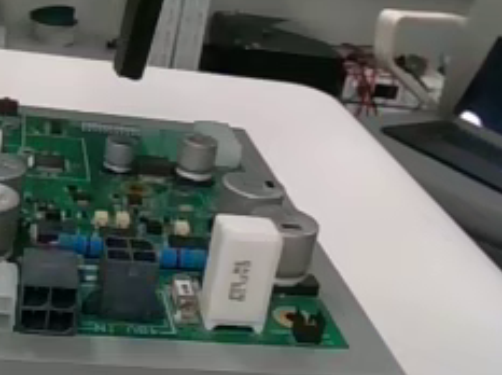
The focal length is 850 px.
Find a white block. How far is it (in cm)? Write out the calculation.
Position in the image: (242, 261)
Opposite edges: (231, 324), (251, 218)
Size in pixels = √((251 - 231)² + (324 - 218)²) = 108 px
Real size ≈ 2.5 cm
Depth = focal length · real size / size in pixels = 850 · 2.5 / 108 = 19.7 cm
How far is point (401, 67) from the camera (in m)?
1.84
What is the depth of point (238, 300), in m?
0.19
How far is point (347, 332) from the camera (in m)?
0.20
